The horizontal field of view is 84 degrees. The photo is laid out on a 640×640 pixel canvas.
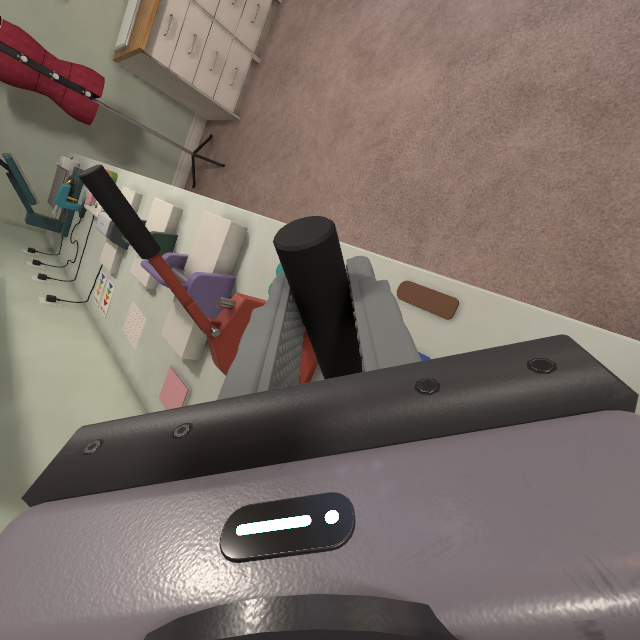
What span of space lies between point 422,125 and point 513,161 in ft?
1.63

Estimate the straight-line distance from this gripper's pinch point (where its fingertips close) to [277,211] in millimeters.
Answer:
2211

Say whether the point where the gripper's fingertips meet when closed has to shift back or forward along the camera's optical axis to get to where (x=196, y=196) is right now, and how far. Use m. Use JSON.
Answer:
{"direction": "forward", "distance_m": 0.906}

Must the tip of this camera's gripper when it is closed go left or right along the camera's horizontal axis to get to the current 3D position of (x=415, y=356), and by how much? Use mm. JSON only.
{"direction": "right", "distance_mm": 23}

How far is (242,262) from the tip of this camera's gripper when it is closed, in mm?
715

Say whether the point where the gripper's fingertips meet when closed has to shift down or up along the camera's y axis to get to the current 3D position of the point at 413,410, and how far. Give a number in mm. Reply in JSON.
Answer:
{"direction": "down", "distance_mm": 34}

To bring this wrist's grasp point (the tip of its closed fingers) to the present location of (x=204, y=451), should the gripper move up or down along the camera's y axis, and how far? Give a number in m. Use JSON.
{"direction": "down", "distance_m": 0.042}

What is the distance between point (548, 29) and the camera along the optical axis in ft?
4.37

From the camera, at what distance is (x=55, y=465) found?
7.4 cm

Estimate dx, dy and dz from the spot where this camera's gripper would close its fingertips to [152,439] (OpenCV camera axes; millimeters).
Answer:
(-37, 42, -111)

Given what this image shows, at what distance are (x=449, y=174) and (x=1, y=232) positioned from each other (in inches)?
108.54

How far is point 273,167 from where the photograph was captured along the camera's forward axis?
7.820ft

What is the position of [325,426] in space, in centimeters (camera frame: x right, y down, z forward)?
(0.1, 1.9, 6.5)

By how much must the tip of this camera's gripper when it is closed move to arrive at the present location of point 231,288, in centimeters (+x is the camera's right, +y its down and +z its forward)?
(-21.8, -5.9, 68.1)

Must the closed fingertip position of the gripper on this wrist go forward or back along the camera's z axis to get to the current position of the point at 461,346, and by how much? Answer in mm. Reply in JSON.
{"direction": "forward", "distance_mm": 293}

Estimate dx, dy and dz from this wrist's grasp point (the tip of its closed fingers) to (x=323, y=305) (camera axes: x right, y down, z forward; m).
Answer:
(-0.001, 0.011, -0.034)

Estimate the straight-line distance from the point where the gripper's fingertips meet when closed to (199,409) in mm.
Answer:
116

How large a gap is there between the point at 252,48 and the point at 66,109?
1.36 metres

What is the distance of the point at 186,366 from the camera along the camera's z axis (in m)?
0.96

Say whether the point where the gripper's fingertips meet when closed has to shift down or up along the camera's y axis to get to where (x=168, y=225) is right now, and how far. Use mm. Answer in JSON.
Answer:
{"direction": "up", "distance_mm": 281}
